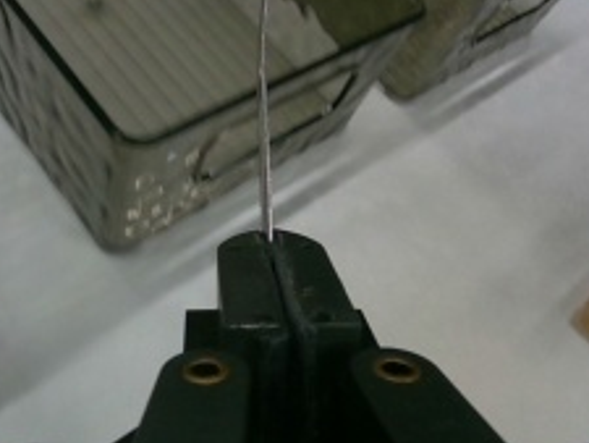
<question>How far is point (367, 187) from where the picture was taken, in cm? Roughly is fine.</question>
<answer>29 cm</answer>
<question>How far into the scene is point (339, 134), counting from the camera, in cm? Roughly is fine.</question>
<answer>30 cm</answer>
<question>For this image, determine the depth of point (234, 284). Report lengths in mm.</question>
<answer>87 mm</answer>
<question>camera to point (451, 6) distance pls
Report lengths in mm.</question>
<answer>280 mm</answer>
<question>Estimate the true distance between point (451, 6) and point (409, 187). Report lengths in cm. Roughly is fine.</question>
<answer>9 cm</answer>
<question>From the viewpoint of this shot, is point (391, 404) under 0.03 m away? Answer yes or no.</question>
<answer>no</answer>
